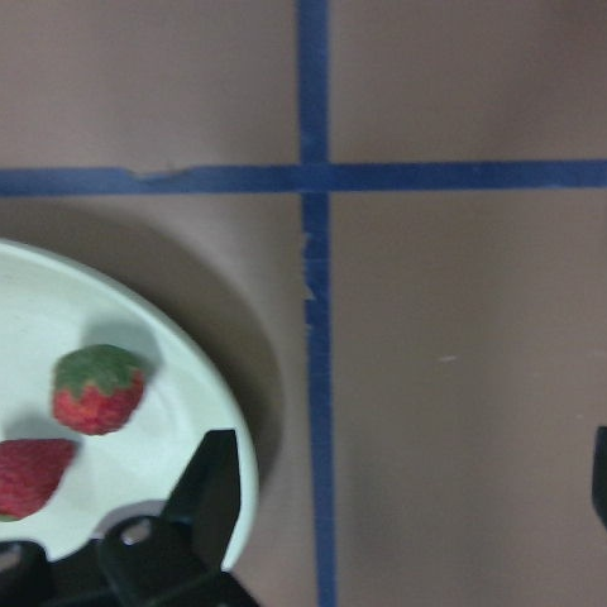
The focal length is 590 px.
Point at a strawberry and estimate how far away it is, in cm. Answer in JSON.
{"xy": [99, 380], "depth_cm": 20.1}
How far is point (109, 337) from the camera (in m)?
0.216
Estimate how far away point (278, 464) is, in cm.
25.4
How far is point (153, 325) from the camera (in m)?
0.198
